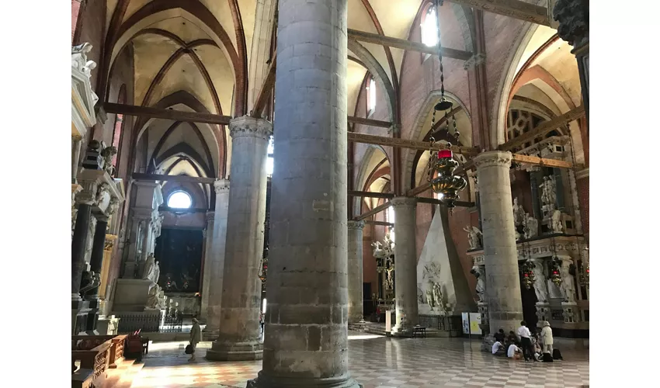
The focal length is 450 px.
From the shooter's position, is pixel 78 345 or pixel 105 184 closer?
pixel 78 345

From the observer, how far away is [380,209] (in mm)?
21938

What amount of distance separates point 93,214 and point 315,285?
439 inches

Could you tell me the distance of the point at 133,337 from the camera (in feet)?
36.3

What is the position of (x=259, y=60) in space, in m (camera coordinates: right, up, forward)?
(-2.09, 3.99, 13.27)

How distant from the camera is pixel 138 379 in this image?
8.10 meters

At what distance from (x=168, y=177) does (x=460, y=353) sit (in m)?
13.6

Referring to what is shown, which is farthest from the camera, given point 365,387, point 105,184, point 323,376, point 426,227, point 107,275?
point 426,227

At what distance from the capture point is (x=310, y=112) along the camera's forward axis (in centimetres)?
534

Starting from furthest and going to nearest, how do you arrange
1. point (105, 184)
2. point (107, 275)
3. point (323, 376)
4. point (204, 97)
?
point (204, 97) → point (107, 275) → point (105, 184) → point (323, 376)

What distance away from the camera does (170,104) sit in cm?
2258

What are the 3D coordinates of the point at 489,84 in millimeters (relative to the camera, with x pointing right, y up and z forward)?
(5144, 3542, 14359)

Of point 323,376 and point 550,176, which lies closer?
point 323,376

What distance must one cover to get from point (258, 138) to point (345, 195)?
7.43 meters

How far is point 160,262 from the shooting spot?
3588 cm

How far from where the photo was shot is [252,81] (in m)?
13.1

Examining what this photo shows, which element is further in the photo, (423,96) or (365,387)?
(423,96)

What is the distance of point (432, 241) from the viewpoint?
22.9 m

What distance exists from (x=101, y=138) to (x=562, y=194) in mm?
17272

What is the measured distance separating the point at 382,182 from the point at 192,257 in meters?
16.8

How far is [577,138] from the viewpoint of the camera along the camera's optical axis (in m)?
17.7

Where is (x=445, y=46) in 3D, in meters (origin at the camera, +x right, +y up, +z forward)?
(4.36, 5.60, 16.86)

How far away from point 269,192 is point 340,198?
24.3 metres
